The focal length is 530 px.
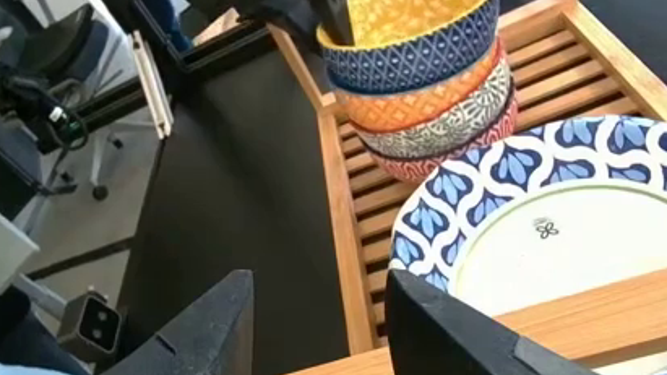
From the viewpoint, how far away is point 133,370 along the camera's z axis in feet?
0.206

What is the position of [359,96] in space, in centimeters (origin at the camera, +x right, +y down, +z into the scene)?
(1.6, -5.9, 35.3)

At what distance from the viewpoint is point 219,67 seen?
0.756 m

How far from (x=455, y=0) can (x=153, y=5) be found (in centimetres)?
47.9

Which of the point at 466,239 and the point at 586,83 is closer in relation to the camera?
the point at 466,239

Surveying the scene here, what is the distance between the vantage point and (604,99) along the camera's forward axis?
0.421 m

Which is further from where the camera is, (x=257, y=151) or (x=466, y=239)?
(x=257, y=151)

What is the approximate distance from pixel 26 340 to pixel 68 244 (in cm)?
125.1

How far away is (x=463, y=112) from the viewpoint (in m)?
0.347

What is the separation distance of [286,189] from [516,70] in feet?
0.763

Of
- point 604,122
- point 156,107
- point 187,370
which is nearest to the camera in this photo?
point 187,370

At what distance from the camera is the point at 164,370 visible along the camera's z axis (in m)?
0.063

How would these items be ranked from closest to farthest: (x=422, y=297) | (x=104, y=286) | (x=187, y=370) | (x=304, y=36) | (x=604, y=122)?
(x=187, y=370), (x=422, y=297), (x=604, y=122), (x=304, y=36), (x=104, y=286)

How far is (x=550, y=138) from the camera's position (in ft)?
1.079

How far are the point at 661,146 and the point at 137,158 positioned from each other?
233.6 cm

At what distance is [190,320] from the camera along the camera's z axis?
3.08 inches

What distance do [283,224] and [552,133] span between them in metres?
0.244

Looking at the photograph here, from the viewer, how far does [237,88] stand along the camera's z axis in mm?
707

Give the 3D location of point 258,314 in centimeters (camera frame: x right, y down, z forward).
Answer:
(-6.2, 10.3, 42.5)

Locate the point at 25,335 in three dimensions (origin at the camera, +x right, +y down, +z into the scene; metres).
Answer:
(-0.604, 0.289, 0.967)

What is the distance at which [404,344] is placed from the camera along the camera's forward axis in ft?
0.305

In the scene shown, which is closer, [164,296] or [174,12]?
[164,296]

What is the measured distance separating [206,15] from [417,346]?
0.910 ft
